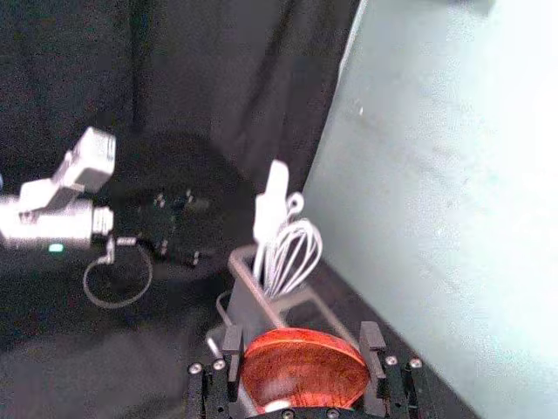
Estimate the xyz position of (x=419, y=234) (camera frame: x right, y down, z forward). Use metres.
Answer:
(0.338, 0.057, 0.817)

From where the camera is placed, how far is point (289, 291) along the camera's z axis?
35.1 centimetres

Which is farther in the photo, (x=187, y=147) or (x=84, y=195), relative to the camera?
(x=187, y=147)

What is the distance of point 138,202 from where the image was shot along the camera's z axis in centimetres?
65.5

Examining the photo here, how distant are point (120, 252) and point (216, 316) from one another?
7.22 inches

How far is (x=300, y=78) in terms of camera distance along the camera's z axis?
0.88 m

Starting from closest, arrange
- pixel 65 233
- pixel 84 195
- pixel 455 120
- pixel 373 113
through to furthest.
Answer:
pixel 65 233 < pixel 84 195 < pixel 455 120 < pixel 373 113

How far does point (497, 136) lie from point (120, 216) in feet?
2.21

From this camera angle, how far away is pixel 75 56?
0.66 metres

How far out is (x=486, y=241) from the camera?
2.316 ft

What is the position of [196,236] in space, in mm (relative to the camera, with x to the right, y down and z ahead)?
(-147, 48, 616)

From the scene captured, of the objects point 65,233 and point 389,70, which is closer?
point 65,233

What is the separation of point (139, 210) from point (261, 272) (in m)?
0.19

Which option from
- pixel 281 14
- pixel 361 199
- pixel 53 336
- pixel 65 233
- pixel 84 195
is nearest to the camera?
pixel 65 233

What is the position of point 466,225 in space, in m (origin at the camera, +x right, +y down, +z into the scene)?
(0.403, 0.033, 0.730)

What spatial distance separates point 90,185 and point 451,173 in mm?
688

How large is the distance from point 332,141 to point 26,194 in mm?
758

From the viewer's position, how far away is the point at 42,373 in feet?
1.24

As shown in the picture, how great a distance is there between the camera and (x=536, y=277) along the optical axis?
0.65 meters

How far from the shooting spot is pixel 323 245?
107.7 centimetres

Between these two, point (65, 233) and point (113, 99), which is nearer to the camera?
point (65, 233)

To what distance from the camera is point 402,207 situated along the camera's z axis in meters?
0.84

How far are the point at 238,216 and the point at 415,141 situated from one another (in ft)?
1.42
